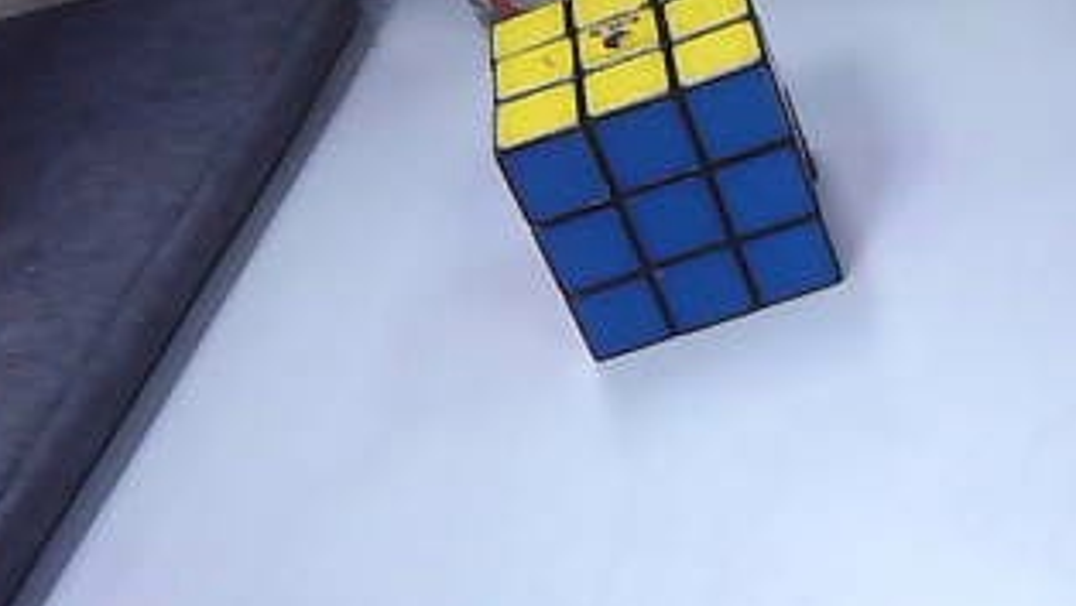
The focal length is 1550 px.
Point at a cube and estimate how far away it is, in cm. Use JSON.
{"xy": [645, 142], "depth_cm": 30.7}
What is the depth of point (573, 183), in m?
0.311
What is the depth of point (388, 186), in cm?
42.6
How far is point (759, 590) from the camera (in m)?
0.275
